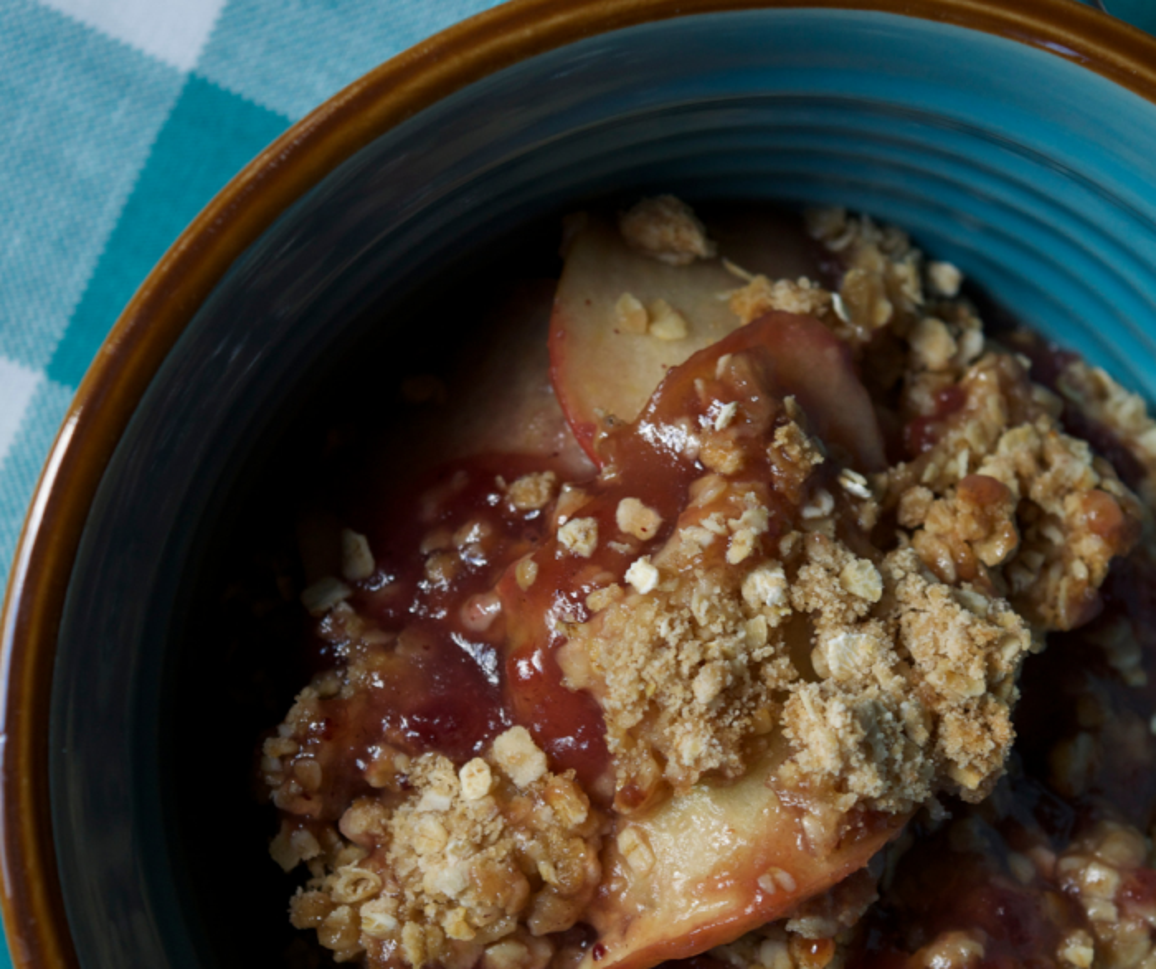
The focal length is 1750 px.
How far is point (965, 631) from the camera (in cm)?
15.7
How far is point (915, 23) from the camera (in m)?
0.157
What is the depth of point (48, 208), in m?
0.189
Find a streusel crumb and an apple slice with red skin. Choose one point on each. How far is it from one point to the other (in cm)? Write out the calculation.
Streusel crumb: at (666, 231), depth ≈ 17.7 cm
Apple slice with red skin: at (689, 289), depth ≈ 17.9 cm
Difference across the image ≈ 0.6 cm
Depth difference = 17.9 - 17.7 = 0.2 cm
Total distance = √(difference across the image² + depth difference²) = √(0.6² + 0.2²) = 0.6 cm
